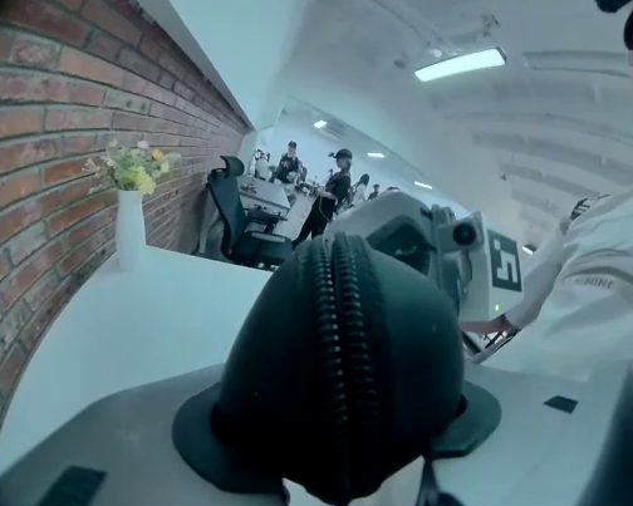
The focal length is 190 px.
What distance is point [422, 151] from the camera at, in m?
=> about 2.98 meters
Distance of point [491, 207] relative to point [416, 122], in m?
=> about 2.88 meters
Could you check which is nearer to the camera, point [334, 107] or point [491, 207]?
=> point [334, 107]
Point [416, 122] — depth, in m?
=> about 2.70 meters
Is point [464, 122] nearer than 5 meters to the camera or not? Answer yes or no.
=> yes
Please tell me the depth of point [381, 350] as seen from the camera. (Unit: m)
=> about 0.07 meters
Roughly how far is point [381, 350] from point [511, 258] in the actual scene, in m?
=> about 0.16 meters
